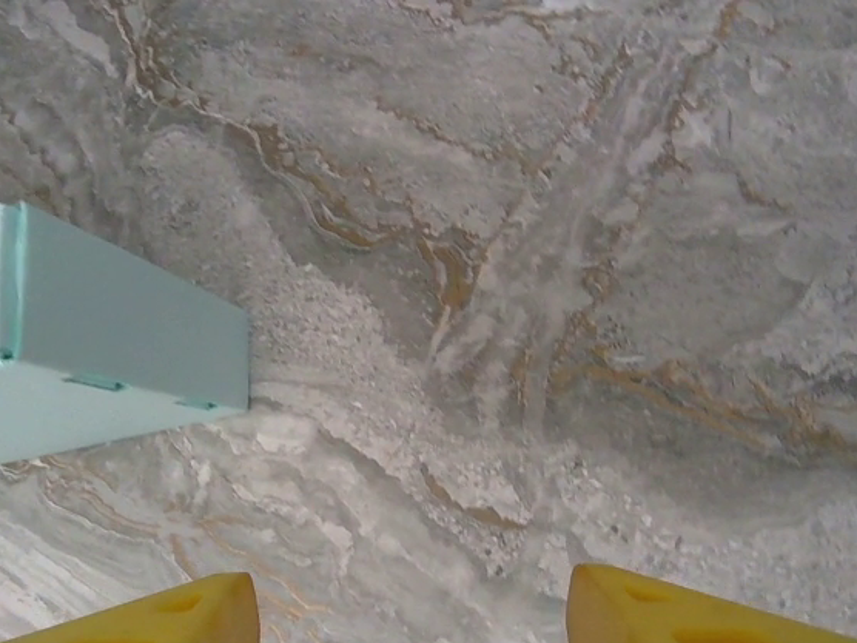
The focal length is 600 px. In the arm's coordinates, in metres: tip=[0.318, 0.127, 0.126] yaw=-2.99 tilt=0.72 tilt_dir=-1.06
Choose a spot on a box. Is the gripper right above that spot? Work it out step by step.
Box: at (67, 333)
Spot straight below the gripper: (511, 550)
Gap right in the image ≈ -0.096 m
Gap up in the image ≈ 0.059 m
Image right, in the arm's axes = (cos(yaw), sin(yaw)) = (cos(-2.99), sin(-2.99)) = (-0.989, -0.151)
Image up, in the arm's axes = (-sin(yaw), cos(yaw)) = (0.151, -0.989)
Move = gap right * image right + gap up * image up = -0.096 * (-0.989, -0.151) + 0.059 * (0.151, -0.989) = (0.104, -0.044) m
Target = tip + move = (0.318, 0.127) + (0.104, -0.044) = (0.422, 0.083) m
Length of the move = sqrt(0.104^2 + (-0.044)^2) = 0.113 m
Lined up (within 0.02 m)? 0.113 >= 0.02, so no
